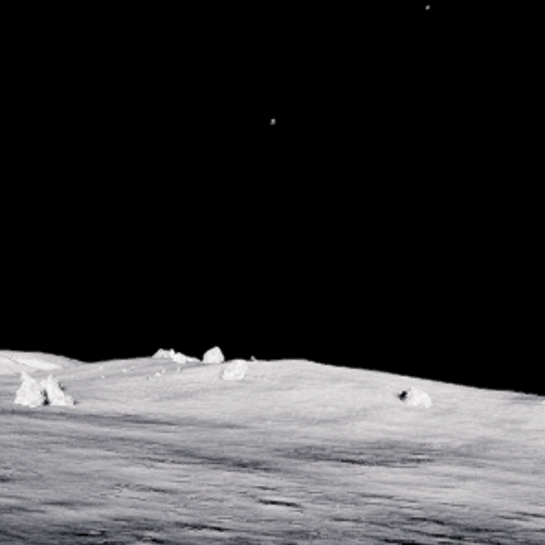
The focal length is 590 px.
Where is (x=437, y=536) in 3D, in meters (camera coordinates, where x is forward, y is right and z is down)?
(18.26, 5.32, 8.70)

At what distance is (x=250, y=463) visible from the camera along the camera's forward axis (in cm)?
3156

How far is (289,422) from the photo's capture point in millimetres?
57583

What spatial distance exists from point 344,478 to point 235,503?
34.3ft

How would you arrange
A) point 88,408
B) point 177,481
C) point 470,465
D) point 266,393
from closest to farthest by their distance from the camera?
point 177,481 < point 470,465 < point 88,408 < point 266,393

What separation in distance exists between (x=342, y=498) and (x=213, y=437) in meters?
21.6

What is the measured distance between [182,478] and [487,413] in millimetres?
54722

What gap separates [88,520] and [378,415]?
52474mm

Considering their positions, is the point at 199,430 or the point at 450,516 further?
the point at 199,430

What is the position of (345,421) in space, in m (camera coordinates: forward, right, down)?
(60.88, 7.70, 16.34)

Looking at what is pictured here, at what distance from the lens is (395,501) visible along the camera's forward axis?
24271mm

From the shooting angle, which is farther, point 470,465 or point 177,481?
point 470,465

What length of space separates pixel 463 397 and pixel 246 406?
31345 millimetres

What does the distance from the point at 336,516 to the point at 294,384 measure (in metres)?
56.7

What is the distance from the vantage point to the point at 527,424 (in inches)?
2589

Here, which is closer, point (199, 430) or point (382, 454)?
point (382, 454)

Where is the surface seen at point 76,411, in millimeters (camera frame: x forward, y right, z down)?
(54174, -18795, 13841)

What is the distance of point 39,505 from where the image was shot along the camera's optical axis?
17061 millimetres

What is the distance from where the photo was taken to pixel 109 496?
19611mm

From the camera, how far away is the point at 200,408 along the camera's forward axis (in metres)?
62.7

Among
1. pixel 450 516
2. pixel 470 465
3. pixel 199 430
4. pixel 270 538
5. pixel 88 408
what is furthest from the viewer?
pixel 88 408

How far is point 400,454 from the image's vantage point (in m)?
43.1

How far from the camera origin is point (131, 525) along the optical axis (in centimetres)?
1566
